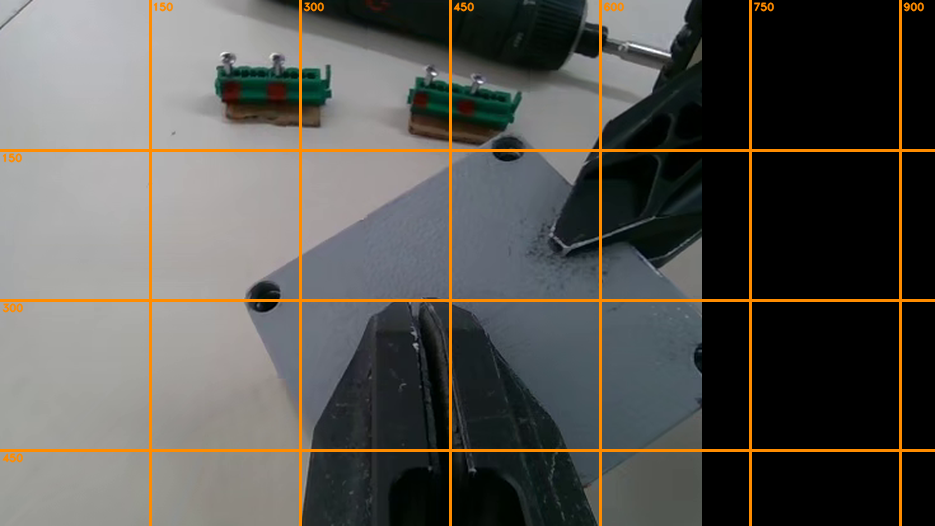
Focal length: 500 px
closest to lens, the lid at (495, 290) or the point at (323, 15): The lid at (495, 290)
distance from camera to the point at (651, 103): 10.8 cm
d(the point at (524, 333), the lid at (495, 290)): 1.1 cm
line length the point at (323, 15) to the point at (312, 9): 0.8 cm
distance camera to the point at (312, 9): 24.9 cm
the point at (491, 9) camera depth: 21.9 cm
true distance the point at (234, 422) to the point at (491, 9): 19.9 cm
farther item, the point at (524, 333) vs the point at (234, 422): The point at (234, 422)
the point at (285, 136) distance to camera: 21.4 cm
